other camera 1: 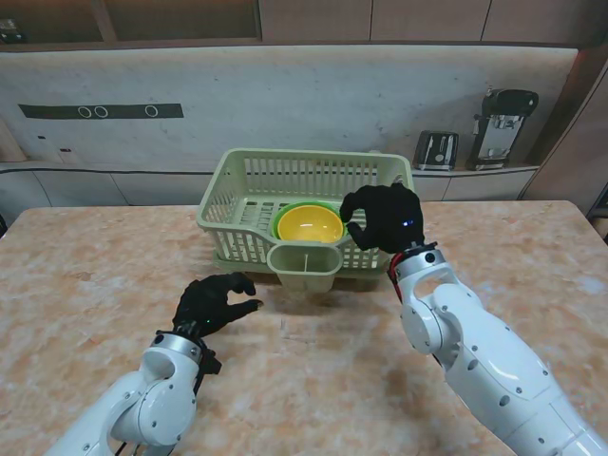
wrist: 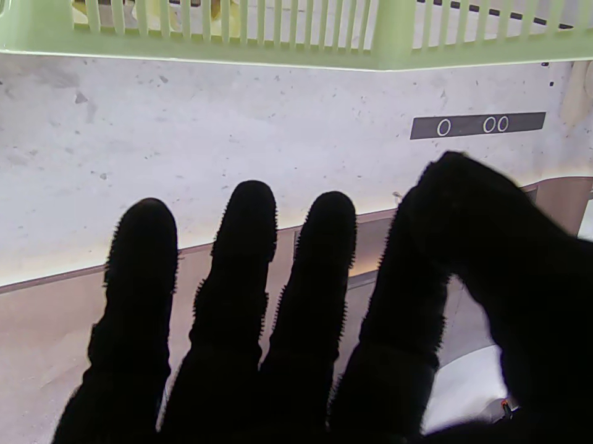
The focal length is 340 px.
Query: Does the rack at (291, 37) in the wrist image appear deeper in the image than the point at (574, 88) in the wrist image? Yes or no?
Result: no
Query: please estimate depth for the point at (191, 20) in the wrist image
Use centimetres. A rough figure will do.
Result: The point at (191, 20) in the wrist image has a depth from the camera of 35cm.
